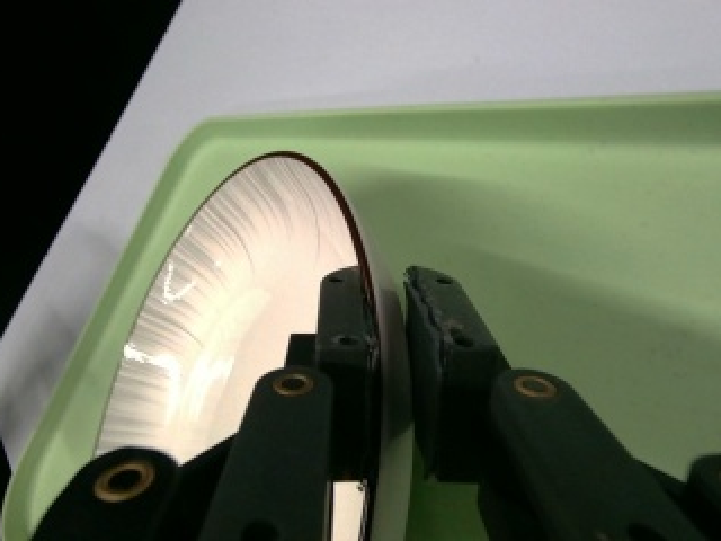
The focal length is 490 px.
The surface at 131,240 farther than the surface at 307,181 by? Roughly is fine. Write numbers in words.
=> Sixteen centimetres
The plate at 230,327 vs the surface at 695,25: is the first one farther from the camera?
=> Yes
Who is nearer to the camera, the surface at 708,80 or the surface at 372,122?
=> The surface at 708,80
